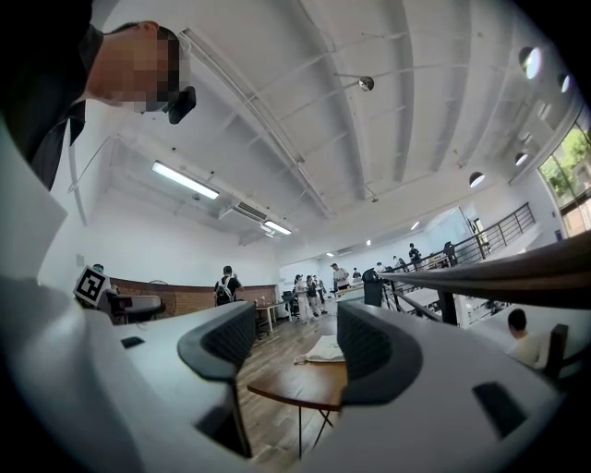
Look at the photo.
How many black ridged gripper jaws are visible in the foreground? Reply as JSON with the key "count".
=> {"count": 2}
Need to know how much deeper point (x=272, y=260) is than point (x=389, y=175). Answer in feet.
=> 5.9 feet
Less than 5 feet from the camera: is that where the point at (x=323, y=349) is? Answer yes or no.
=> Yes
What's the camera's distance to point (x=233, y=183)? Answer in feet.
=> 9.3 feet
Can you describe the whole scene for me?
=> This is a wide fisheye view of a bright indoor space with white walls, a white beamed ceiling and a wooden floor. A brown table with a pale cloth item on it is in front of the camera, and a railing runs along the right side. Several people are standing in the background, and a person in dark clothing is close to the camera at the upper left.
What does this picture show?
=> It shows a gripper's view of a large white room with a brown table, a railing and people in the background.
